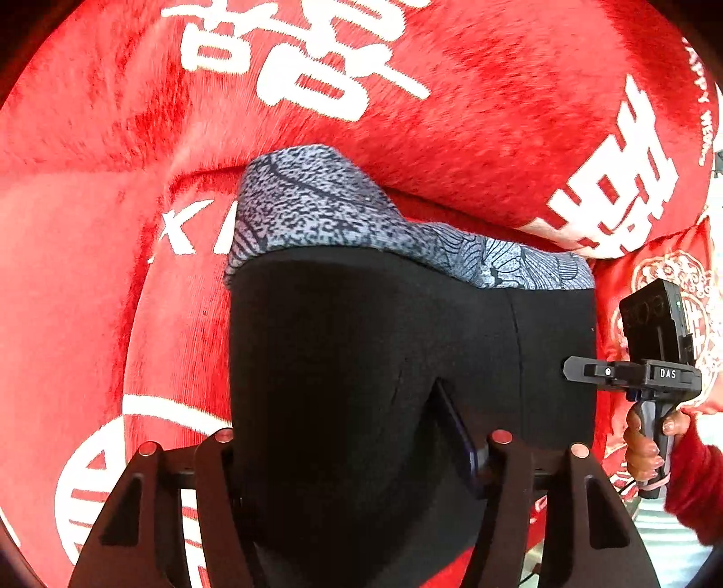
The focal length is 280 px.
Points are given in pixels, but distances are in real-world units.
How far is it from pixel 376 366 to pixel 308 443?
3.5cm

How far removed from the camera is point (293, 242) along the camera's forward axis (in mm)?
89

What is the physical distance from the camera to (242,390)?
0.273ft

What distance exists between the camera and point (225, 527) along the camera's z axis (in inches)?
1.82

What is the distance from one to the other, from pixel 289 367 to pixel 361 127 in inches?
5.80

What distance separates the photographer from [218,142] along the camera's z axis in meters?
0.149

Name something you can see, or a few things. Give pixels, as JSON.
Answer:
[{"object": "red cushion", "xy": [587, 158]}, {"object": "grey patterned waistband", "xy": [316, 203]}]

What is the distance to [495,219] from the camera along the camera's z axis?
24.9 cm

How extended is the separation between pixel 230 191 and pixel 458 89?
185 millimetres

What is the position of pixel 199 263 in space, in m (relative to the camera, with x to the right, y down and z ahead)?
(-0.117, -0.035, 0.175)

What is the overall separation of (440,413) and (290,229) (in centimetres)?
8.9

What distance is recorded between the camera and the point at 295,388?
83 mm

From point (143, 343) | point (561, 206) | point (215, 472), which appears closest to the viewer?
point (215, 472)

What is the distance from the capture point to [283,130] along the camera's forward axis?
0.472 feet

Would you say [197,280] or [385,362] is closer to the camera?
[385,362]

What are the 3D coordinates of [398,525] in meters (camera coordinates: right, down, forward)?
(0.015, 0.090, 0.094)

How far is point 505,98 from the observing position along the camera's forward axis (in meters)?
0.134

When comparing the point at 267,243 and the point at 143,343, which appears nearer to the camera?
the point at 267,243
